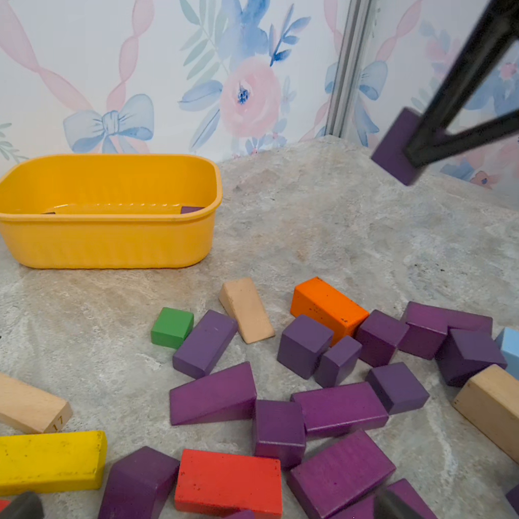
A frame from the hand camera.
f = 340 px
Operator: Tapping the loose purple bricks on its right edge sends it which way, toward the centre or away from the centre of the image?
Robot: away from the centre
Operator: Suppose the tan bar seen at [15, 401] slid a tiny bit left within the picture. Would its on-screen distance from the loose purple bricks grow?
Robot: yes
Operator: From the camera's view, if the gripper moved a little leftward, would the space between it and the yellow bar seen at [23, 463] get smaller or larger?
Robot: smaller
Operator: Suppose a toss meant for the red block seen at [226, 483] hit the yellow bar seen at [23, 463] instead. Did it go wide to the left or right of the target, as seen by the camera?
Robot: left
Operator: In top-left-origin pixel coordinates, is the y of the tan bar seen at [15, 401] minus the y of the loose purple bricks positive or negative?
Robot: negative
